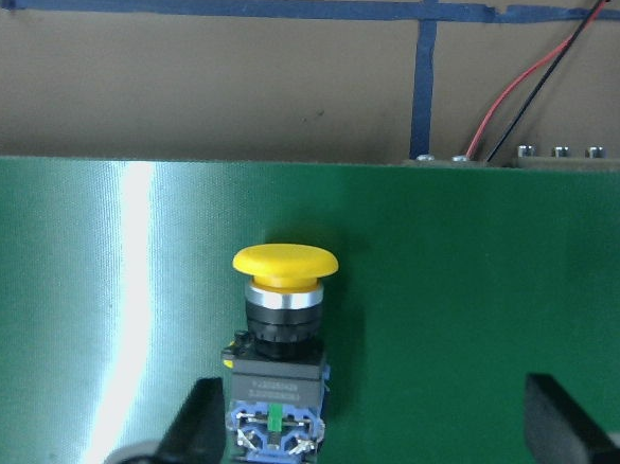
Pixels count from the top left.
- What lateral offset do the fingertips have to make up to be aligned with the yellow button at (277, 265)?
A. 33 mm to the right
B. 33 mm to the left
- B
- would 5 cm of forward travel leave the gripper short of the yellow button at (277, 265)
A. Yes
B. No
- B
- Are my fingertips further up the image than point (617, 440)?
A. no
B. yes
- B
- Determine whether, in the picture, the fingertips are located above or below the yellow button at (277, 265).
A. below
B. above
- A
